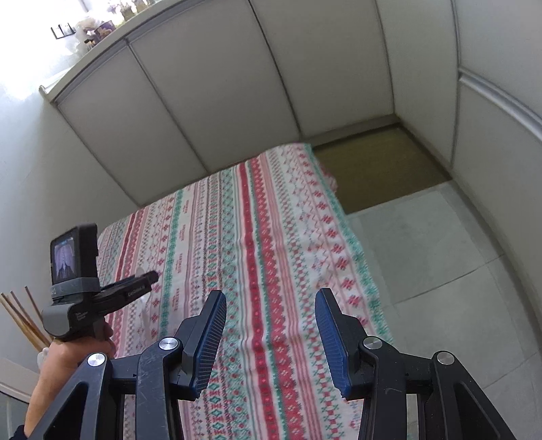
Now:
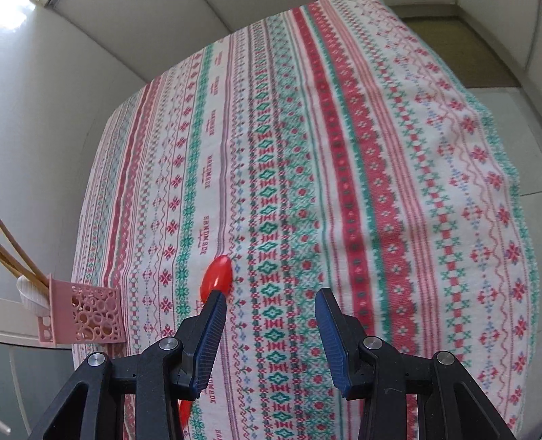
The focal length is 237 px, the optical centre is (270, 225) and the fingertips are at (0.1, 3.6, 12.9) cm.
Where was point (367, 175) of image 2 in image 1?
[270, 306]
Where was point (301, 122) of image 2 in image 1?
[234, 270]
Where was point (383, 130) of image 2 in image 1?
[282, 276]
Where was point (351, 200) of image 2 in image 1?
[259, 322]
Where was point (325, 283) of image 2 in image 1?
[242, 369]
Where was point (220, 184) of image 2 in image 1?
[184, 309]
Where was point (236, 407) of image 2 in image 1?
out of view
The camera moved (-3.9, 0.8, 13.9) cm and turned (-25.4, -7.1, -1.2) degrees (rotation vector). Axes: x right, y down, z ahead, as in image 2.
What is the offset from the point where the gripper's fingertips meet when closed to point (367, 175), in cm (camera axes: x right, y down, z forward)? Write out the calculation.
Match in image 1: (270, 306)
Lens distortion: too large to triangulate
Depth ≈ 16.9 cm
Right of the camera ≈ 7.5 cm
Down from the camera ≈ -3.9 cm
Offset = (right, down, depth) - fingertips = (7.5, -3.9, 16.9) - (0.1, 3.6, 12.9) = (7.4, -7.5, 4.0) cm
Between the fingers? no
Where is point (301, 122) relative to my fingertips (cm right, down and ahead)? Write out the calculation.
Match in image 1: (234, 270)
Lens distortion: too large to triangulate
Depth ≈ 20.4 cm
Right of the camera ≈ 2.9 cm
Down from the camera ≈ -9.7 cm
Offset = (right, down, depth) - fingertips = (2.9, -9.7, 20.4) - (0.1, 3.6, 12.9) = (2.8, -13.3, 7.5) cm
Between the fingers? no
